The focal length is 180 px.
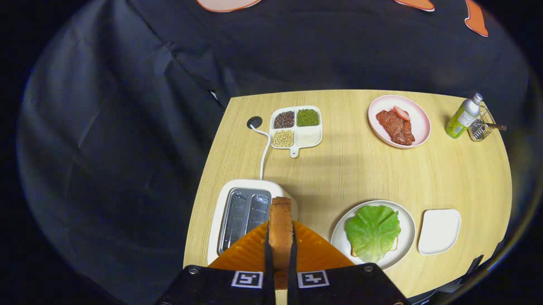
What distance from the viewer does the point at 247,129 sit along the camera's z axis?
0.621 metres

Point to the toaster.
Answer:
(243, 212)

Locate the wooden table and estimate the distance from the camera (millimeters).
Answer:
(365, 176), 421 millimeters

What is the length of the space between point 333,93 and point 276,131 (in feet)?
0.916

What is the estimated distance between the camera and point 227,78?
875 millimetres

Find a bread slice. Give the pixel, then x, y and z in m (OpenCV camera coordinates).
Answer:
(281, 229), at (0.006, 0.059, 0.114)

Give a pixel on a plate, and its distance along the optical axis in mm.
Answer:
(406,237), 294 mm

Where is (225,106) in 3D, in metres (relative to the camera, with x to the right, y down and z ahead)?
(-0.264, -0.298, 0.988)

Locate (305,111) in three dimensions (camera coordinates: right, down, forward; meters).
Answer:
(0.108, -0.154, 0.571)

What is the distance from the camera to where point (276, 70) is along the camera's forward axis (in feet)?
2.409

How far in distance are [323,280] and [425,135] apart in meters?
0.561

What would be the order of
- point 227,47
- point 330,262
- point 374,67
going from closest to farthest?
point 330,262 → point 374,67 → point 227,47

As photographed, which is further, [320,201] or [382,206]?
[320,201]

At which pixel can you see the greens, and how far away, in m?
(372, 231), 0.321 m

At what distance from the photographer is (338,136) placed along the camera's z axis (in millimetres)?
507

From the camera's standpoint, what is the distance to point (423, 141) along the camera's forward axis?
0.380m

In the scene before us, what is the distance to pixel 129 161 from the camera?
2.030 feet

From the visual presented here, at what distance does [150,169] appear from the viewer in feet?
2.360

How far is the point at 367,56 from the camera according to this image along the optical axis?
1.673ft

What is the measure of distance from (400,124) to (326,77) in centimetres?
39.7

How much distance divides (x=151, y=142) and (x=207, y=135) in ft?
1.144

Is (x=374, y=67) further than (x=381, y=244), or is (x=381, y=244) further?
(x=374, y=67)
